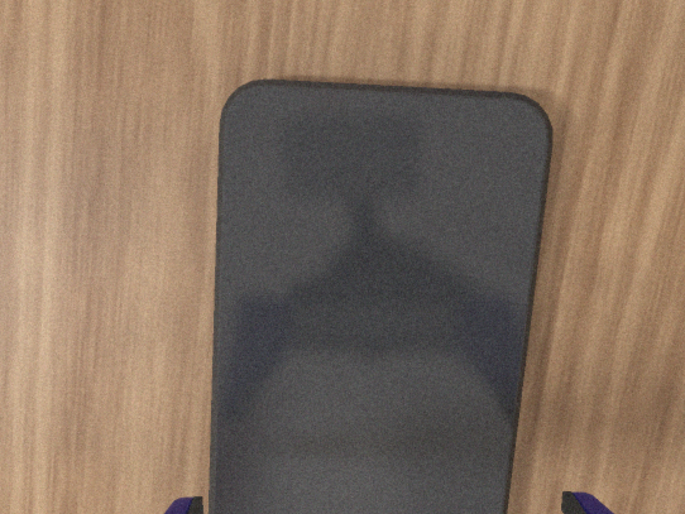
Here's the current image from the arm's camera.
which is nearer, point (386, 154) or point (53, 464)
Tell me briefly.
Point (386, 154).
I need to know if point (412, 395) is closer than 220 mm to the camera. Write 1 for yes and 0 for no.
1
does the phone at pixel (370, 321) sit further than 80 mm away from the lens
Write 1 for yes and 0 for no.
1
